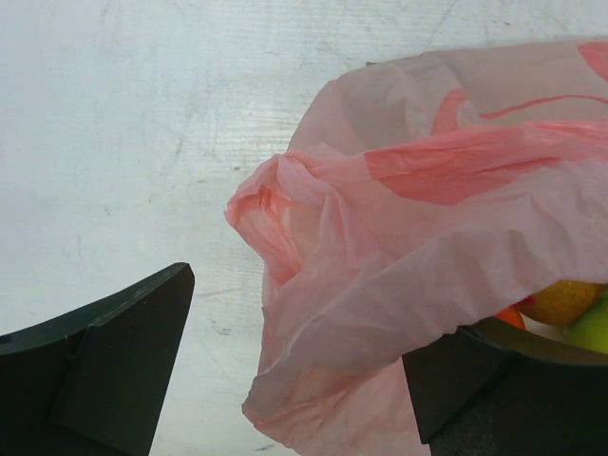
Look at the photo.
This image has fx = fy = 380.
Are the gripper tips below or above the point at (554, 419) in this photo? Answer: The gripper tips appear above the point at (554, 419) in the photo.
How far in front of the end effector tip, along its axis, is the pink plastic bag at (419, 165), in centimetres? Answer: 9.8 centimetres along the approach axis.
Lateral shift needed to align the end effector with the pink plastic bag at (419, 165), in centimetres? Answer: From here, 7.6 centimetres to the right.
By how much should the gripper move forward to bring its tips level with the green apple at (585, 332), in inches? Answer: Close to 0.7 inches.
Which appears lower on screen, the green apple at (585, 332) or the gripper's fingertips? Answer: In the frame, the green apple at (585, 332) appears lower than the gripper's fingertips.
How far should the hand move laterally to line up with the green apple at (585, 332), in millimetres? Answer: From here, 178 millimetres to the right.
